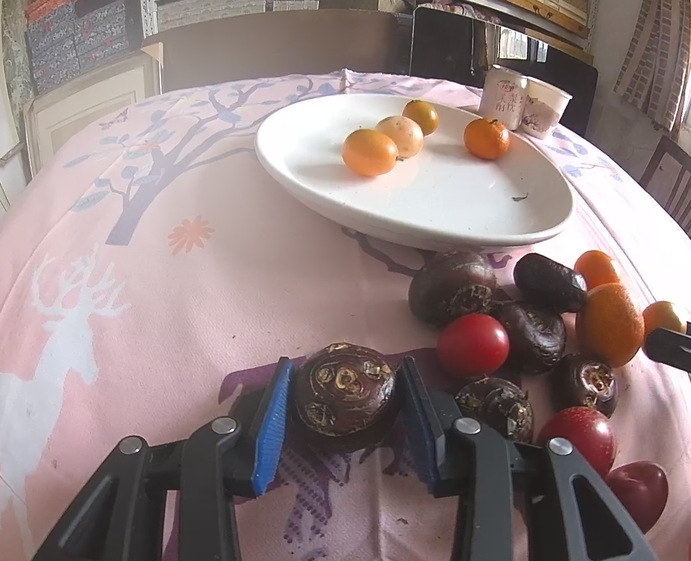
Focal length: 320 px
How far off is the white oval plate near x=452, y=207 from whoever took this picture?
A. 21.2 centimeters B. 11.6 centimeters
A
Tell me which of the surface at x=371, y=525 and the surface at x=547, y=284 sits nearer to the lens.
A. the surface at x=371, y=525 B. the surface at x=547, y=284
A
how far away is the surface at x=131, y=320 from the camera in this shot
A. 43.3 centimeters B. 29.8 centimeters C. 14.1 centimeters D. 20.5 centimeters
C
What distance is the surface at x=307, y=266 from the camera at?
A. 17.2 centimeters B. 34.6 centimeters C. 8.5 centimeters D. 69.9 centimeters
A
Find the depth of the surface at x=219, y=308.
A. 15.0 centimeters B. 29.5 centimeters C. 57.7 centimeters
A
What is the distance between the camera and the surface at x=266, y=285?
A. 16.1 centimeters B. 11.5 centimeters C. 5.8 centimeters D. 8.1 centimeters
A
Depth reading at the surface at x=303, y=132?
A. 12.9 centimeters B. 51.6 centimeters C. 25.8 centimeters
C
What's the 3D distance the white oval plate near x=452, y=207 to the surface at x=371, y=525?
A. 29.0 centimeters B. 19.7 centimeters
B
